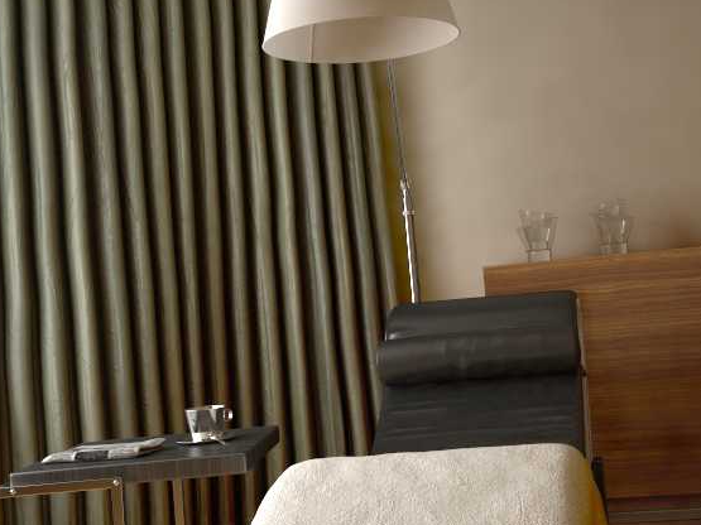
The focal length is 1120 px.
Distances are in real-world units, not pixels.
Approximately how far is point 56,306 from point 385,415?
1.09 metres

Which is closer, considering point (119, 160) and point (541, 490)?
point (541, 490)

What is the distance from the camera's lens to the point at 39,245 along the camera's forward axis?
3481mm

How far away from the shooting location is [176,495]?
2993 millimetres

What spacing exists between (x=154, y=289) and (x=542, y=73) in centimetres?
169

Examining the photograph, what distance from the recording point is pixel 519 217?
13.0 ft

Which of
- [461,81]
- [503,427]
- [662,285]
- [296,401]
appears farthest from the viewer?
[461,81]

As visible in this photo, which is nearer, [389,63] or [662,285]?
[389,63]

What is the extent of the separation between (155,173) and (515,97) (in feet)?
4.72

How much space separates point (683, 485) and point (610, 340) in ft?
1.74

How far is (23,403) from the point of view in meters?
3.44

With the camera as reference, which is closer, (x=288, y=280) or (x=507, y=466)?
(x=507, y=466)

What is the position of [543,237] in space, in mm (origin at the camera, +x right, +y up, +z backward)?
(683, 87, -3911)

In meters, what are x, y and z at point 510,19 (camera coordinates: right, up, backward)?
(0.62, 0.95, -4.27)

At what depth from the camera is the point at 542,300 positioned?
3.26 metres

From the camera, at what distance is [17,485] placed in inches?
98.9

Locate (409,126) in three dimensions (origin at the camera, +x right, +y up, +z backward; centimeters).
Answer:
(23, 53, -436)

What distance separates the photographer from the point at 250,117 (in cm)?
393

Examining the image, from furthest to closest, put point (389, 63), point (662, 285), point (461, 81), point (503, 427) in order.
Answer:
point (461, 81) → point (662, 285) → point (389, 63) → point (503, 427)

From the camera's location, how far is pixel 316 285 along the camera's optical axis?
4.01 metres

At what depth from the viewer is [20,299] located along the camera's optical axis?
3432 millimetres

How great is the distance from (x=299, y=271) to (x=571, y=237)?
1.05m

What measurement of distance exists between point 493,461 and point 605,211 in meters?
1.93
